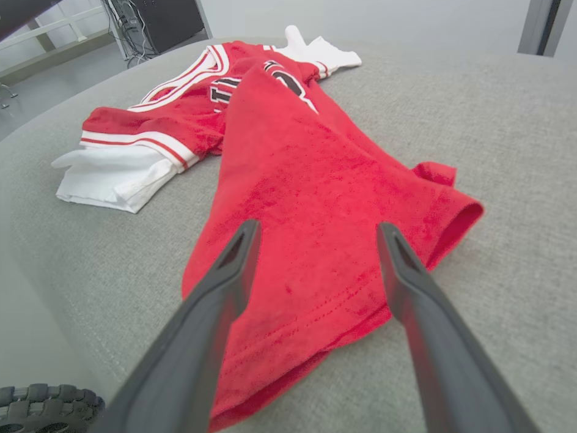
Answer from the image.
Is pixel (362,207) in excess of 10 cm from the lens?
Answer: yes
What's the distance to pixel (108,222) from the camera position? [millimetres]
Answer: 244 mm
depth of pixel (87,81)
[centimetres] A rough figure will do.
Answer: 202 cm
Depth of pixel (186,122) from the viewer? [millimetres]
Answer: 270 mm
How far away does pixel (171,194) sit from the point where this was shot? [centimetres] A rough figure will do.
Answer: 24 cm
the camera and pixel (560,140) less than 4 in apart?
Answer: no
